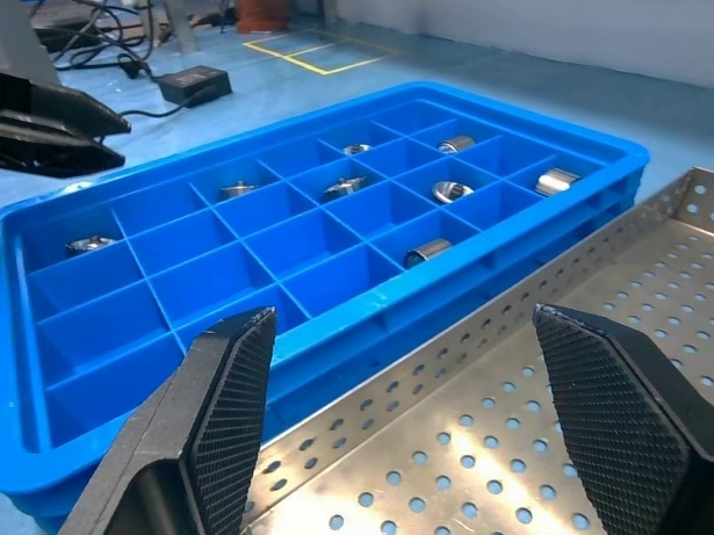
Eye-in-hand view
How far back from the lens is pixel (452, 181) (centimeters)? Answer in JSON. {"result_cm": 35.9}
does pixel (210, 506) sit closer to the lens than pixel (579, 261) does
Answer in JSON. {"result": true}
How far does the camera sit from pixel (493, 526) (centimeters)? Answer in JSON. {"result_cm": 18.3}
